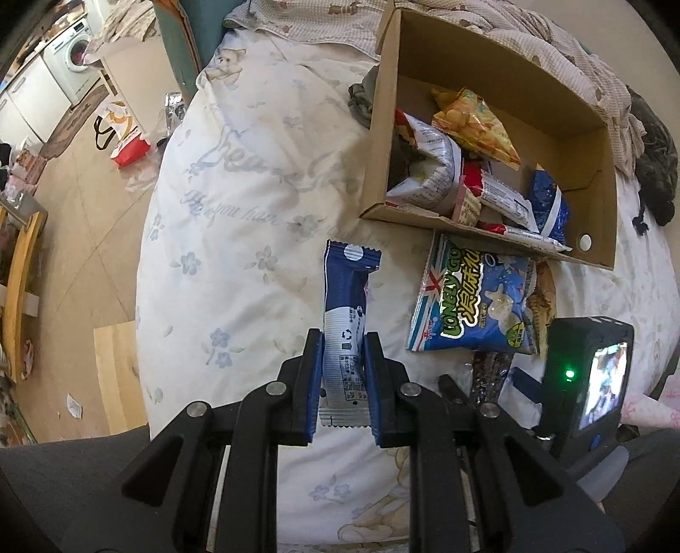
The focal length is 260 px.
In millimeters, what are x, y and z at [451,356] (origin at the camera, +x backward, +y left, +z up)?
(-206, -96, -73)

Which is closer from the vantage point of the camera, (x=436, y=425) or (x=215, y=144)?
(x=436, y=425)

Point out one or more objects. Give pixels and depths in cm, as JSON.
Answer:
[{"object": "blue-and-white wrapper", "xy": [347, 314], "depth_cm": 11.8}, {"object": "bed", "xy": [238, 221], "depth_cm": 22.1}]

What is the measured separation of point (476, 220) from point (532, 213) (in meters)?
0.078

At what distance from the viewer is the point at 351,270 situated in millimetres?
128

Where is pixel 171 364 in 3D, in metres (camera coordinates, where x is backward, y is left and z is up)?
(-0.179, 0.145, -0.078)

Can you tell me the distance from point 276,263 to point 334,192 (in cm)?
8.4

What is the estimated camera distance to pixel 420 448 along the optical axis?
52mm

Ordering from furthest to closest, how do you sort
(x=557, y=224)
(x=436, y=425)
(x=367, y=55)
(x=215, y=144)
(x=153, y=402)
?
(x=367, y=55) → (x=215, y=144) → (x=557, y=224) → (x=153, y=402) → (x=436, y=425)

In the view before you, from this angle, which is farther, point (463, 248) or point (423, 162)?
point (463, 248)

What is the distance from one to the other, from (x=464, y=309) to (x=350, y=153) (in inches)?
7.40

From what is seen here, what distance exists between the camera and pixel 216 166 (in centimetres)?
23.9

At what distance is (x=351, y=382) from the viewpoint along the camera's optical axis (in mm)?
106

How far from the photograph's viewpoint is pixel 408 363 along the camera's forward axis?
20.2cm

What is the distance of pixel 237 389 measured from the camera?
0.181 m

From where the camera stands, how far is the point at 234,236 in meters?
0.217

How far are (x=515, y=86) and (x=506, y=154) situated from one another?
0.102 meters

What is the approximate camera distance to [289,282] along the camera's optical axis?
0.211 metres
